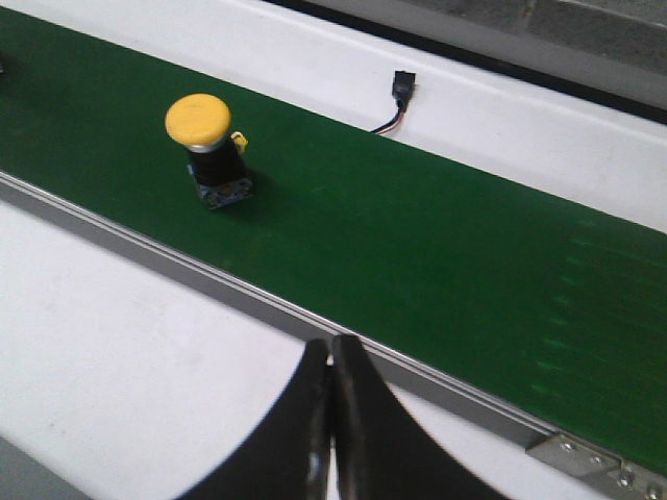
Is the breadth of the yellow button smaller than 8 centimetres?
yes

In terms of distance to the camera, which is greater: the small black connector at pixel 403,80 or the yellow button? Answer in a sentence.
Of the two, the small black connector at pixel 403,80 and the yellow button, the farther is the small black connector.

